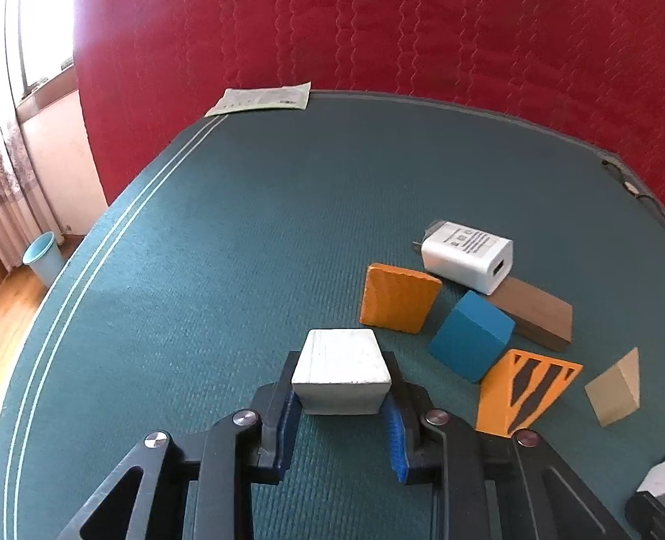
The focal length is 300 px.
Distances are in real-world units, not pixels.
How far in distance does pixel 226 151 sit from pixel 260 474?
29.2 centimetres

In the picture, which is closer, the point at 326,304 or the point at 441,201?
the point at 326,304

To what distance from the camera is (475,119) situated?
14.56 inches

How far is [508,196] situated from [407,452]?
0.796 ft

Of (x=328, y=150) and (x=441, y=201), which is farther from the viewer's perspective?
(x=328, y=150)

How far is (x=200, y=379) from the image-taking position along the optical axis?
0.411 ft

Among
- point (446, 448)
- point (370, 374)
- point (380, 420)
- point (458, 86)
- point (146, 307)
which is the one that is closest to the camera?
point (446, 448)

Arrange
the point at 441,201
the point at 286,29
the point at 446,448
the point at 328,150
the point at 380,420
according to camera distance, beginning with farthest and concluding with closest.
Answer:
1. the point at 286,29
2. the point at 328,150
3. the point at 441,201
4. the point at 380,420
5. the point at 446,448

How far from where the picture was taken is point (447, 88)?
0.417 metres

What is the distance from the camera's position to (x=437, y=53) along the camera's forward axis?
14.92 inches

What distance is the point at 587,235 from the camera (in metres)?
0.201

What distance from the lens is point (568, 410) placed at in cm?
10.6

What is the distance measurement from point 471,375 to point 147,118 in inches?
27.52

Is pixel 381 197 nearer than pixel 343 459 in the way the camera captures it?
No

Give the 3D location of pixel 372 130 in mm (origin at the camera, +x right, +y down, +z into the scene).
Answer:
(44, -157, 314)

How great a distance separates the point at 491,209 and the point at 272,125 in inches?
10.06

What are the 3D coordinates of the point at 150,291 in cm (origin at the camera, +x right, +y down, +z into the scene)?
(-11.0, 1.2, 16.0)

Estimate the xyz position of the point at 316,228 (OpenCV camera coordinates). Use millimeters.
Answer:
(-10, -27, 196)

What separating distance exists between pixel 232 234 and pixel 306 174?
0.087 m

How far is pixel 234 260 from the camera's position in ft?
0.578

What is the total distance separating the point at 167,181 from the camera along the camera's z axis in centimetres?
24.7

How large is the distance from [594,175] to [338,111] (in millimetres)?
374

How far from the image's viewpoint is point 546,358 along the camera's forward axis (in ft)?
0.320
